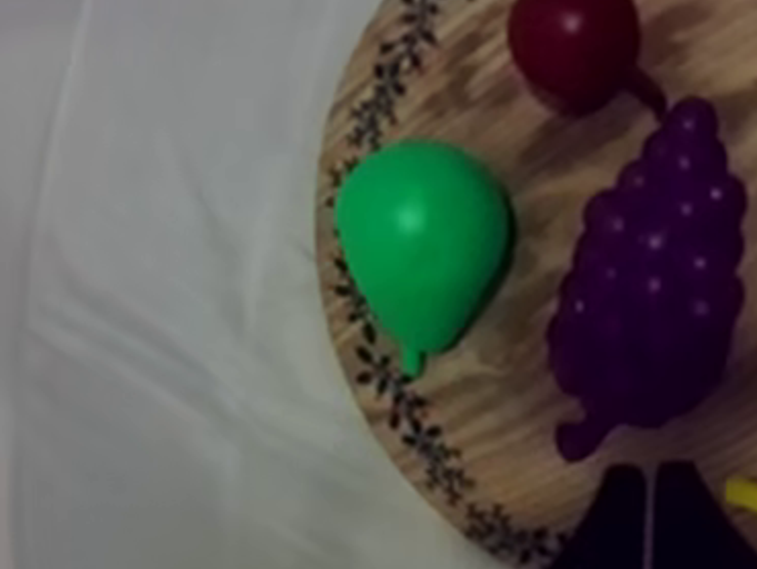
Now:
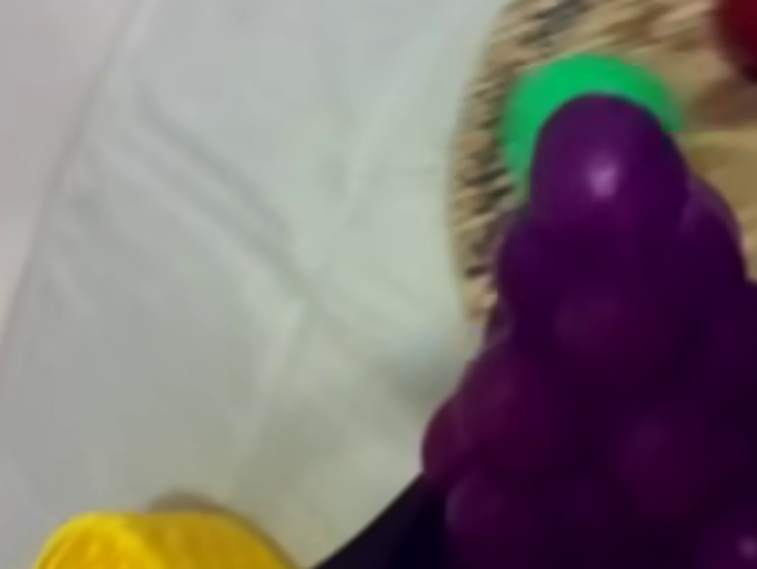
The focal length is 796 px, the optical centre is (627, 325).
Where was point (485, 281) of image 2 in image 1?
[375, 385]
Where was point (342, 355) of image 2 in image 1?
[282, 475]
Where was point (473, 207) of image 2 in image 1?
[348, 315]
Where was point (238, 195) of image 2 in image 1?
[160, 346]
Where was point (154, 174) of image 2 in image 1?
[90, 342]
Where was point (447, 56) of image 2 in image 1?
[295, 172]
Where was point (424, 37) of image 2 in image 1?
[273, 160]
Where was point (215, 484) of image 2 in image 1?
out of view
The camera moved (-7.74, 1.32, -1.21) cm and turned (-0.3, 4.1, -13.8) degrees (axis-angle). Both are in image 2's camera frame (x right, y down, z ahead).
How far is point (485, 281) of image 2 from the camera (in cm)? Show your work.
Same point in image 1: (375, 385)
Lens distortion: too large to triangulate
Estimated depth ~ 35.0 cm
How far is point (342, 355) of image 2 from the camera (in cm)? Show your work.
Same point in image 1: (282, 475)
Lens distortion: too large to triangulate
Estimated depth ~ 37.7 cm
